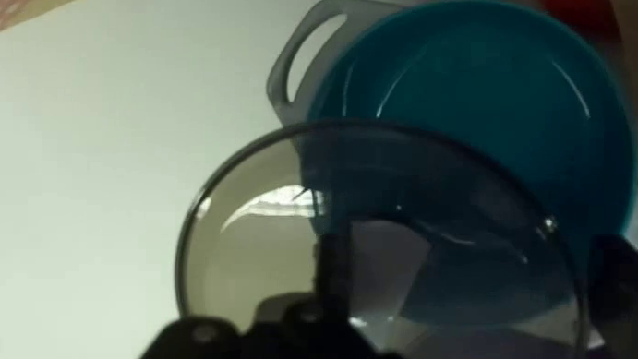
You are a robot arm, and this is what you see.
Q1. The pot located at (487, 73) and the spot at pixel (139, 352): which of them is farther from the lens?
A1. the spot at pixel (139, 352)

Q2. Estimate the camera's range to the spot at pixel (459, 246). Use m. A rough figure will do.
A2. 0.16 meters

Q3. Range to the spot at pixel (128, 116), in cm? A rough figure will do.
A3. 35 centimeters

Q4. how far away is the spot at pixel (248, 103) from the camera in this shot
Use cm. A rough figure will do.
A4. 33 centimeters

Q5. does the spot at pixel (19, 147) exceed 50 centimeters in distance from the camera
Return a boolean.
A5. false

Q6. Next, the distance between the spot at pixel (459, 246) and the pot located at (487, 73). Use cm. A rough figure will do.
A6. 14 centimeters

